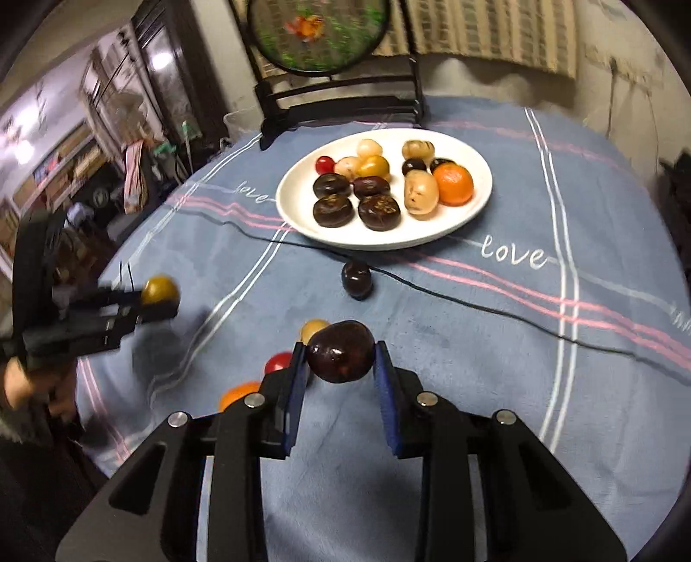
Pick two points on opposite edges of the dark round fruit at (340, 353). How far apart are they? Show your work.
True span ≈ 2.7 cm
Endpoints: (333, 324), (348, 382)
Apparent span = √((348 - 333)² + (382 - 324)²) = 60 px
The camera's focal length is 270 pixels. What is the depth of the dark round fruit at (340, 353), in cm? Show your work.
Distance from the camera = focal length × true span / apparent span = 270 × 2.7 / 60 = 12.2 cm
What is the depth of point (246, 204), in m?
0.37
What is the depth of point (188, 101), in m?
1.13
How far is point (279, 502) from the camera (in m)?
0.13
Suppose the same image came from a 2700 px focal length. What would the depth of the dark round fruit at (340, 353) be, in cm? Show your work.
Distance from the camera = focal length × true span / apparent span = 2700 × 2.7 / 60 = 121.5 cm
